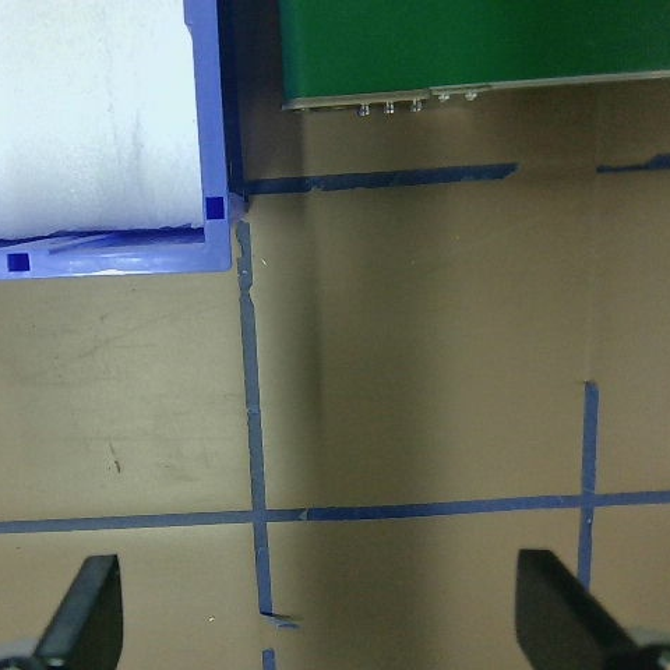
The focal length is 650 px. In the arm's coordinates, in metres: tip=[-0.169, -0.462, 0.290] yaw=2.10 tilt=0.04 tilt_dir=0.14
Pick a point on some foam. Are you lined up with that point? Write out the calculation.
Foam: at (69, 94)
Spot straight below the gripper: (290, 353)
Gap right in the picture ≈ -0.133 m
Gap up in the picture ≈ 0.171 m
Picture right, in the arm's axes = (cos(yaw), sin(yaw)) = (cos(2.10), sin(2.10)) = (-0.505, 0.863)
Picture up, in the arm's axes = (-sin(yaw), cos(yaw)) = (-0.863, -0.505)
Move = gap right * picture right + gap up * picture up = -0.133 * (-0.505, 0.863) + 0.171 * (-0.863, -0.505) = (-0.080, -0.201) m
Target = tip + move = (-0.169, -0.462) + (-0.080, -0.201) = (-0.249, -0.663) m
Distance to move = sqrt((-0.080)^2 + (-0.201)^2) = 0.216 m
Lined up (within 0.02 m)? 0.216 >= 0.02, so no
